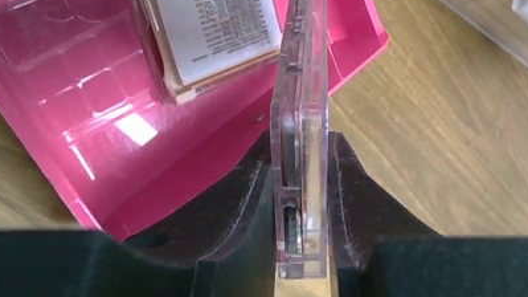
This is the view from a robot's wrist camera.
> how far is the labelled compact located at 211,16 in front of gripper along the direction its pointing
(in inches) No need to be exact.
About 3 in.
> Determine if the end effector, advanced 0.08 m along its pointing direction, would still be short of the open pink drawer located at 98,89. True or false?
False.
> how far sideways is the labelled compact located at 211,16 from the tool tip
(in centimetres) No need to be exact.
Left by 4 cm.
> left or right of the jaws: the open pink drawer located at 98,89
Left.
